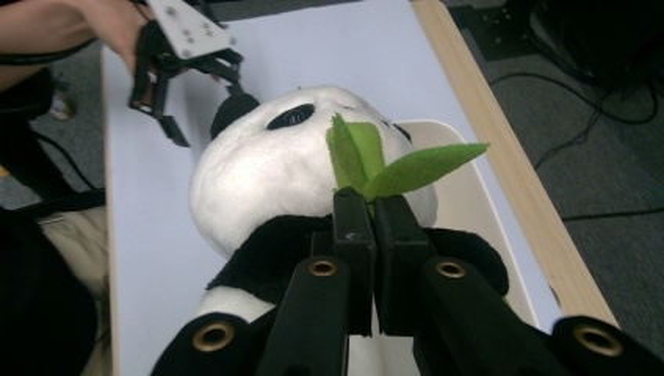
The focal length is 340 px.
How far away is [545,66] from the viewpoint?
1.441 m

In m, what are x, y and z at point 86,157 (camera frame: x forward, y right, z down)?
(1.154, -0.836, -0.104)

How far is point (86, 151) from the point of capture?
1164mm

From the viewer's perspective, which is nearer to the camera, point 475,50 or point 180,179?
point 180,179

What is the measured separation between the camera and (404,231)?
7.9cm

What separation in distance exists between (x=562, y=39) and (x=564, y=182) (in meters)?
0.677

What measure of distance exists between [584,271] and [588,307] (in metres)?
0.047

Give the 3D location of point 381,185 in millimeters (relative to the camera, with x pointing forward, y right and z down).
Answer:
(101, 15, -1)

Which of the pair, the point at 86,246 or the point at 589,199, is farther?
the point at 589,199

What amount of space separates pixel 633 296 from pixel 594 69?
88.5cm

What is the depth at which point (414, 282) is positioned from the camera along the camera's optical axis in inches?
2.98

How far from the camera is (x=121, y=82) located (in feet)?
1.625

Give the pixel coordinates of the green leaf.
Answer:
[376, 162]

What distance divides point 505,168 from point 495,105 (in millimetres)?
115

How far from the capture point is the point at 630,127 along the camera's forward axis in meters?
1.352

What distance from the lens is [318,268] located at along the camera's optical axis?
71mm

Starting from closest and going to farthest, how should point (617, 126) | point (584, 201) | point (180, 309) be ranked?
point (180, 309) → point (584, 201) → point (617, 126)

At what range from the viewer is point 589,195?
1222 millimetres
